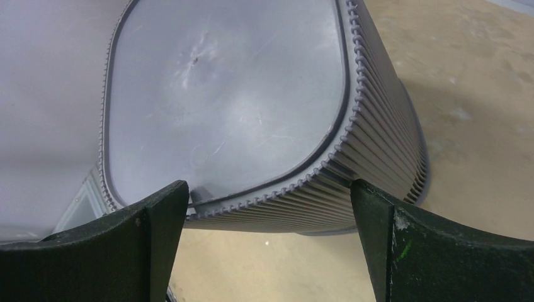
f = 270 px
Is the gripper going to be short of the grey ribbed bin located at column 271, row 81 even after moving 9 centimetres in the direction it points? Answer yes or no. -> No.
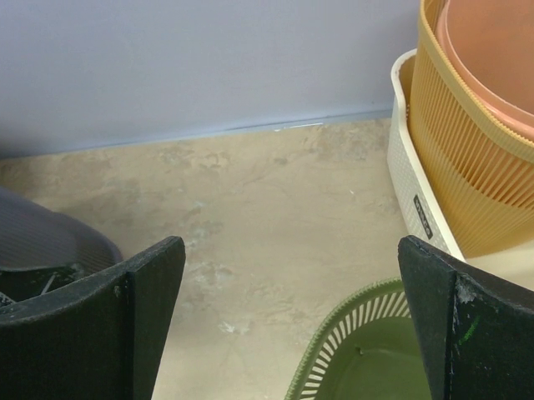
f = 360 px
Is the gripper going to be short of the yellow container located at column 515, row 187 even after moving 7 centimetres in the direction it points? Answer yes or no. -> Yes.
